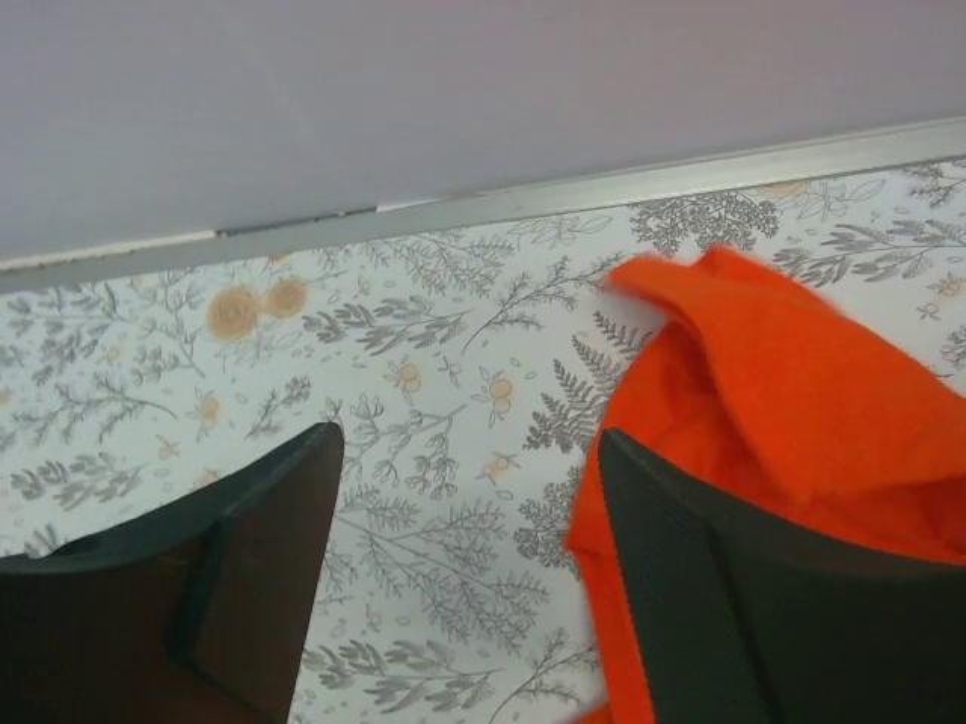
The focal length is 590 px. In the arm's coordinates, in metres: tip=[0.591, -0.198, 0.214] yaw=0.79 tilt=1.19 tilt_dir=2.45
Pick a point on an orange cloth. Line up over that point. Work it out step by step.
Orange cloth: at (770, 395)
Spot straight below the gripper: (542, 500)
Gap right in the image ≈ 0.113 m
Gap up in the image ≈ 0.043 m
Image right, in the arm's axes = (cos(yaw), sin(yaw)) = (cos(0.79), sin(0.79)) = (0.704, 0.710)
Image up, in the arm's axes = (-sin(yaw), cos(yaw)) = (-0.710, 0.704)
Move = gap right * image right + gap up * image up = 0.113 * (0.704, 0.710) + 0.043 * (-0.710, 0.704) = (0.049, 0.111) m
Target = tip + move = (0.591, -0.198) + (0.049, 0.111) = (0.640, -0.087) m
Length of the move = sqrt(0.049^2 + 0.111^2) = 0.121 m
Lined up before moving (within 0.02 m)? 0.121 >= 0.02, so no
